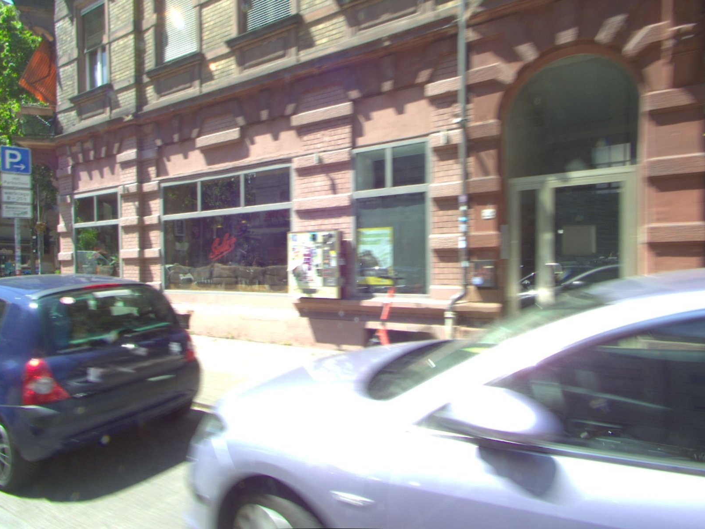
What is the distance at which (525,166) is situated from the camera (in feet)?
32.3

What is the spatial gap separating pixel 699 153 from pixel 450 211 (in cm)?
678

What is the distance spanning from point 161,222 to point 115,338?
652cm

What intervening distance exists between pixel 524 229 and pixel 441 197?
115 centimetres

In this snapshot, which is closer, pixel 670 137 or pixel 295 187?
pixel 670 137

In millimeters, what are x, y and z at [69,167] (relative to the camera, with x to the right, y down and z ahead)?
(-7254, -2405, 10733)

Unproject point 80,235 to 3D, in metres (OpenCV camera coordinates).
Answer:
(-6.97, -0.71, 10.68)

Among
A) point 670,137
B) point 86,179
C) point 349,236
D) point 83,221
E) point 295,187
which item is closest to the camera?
point 670,137

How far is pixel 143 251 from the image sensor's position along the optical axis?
934 centimetres

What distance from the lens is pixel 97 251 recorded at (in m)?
10.8

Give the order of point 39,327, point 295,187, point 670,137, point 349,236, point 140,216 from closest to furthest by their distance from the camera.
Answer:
1. point 39,327
2. point 670,137
3. point 349,236
4. point 295,187
5. point 140,216

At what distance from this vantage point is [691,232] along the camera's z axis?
30.7 feet

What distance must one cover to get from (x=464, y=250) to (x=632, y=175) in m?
1.98

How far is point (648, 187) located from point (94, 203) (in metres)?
12.2

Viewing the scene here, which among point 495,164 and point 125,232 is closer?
point 495,164

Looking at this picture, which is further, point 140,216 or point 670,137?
point 140,216

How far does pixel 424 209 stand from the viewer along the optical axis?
6310mm

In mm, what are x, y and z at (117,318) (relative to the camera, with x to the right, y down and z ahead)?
(-2174, 483, 3880)

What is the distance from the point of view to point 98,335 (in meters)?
3.46

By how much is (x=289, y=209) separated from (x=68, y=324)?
4.41m

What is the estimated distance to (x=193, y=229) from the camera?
654 inches

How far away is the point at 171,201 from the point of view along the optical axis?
9.70 meters

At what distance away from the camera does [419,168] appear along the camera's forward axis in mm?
6351
